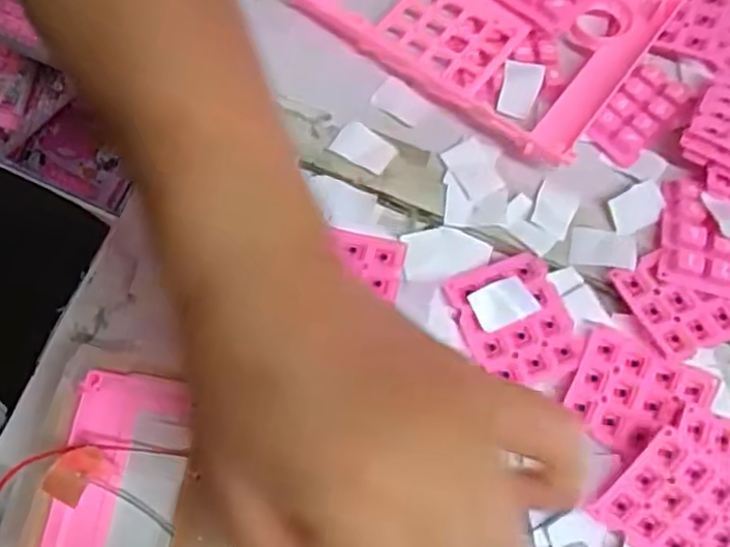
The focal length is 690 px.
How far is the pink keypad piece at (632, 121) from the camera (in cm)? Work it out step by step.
Edge pixels: (674, 77), (608, 161)
Physical span ≈ 5.4 cm
Span in pixels = √((674 - 608)² + (161 - 77)²) = 107 px
Depth = focal length × physical span / span in pixels = 690 × 5.4 / 107 = 34.8 cm
